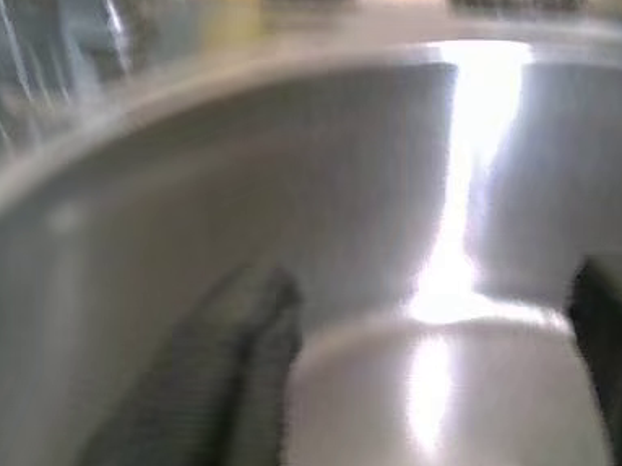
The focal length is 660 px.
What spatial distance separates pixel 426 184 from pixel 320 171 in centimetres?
5.3

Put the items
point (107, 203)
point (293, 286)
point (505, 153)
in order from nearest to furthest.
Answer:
point (293, 286)
point (107, 203)
point (505, 153)

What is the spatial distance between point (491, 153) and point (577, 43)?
6.4 centimetres

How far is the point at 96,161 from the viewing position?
24.8 centimetres

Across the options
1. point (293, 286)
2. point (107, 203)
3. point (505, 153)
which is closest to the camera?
point (293, 286)

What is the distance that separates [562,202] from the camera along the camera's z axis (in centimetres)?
31.3

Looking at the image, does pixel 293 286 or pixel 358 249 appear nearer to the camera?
pixel 293 286

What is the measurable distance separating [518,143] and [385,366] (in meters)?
0.131

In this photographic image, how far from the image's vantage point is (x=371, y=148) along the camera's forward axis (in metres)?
0.305

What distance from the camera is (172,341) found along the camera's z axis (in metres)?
0.074

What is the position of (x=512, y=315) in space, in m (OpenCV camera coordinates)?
(0.109, 0.045, 0.346)

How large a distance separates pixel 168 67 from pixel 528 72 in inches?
6.43

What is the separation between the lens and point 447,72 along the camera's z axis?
30.2 centimetres

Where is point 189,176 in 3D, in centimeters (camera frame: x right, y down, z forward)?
(-4.8, -2.3, 27.1)

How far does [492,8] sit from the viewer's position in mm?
332

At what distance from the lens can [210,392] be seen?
66 millimetres

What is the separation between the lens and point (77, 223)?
240 millimetres

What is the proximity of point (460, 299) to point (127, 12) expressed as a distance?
0.713ft

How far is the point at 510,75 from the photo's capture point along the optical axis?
30.0 centimetres

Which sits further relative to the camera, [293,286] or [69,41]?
[69,41]

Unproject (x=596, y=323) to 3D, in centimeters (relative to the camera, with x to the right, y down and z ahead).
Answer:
(3.8, 1.2, 8.4)

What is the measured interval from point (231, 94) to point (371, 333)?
139mm
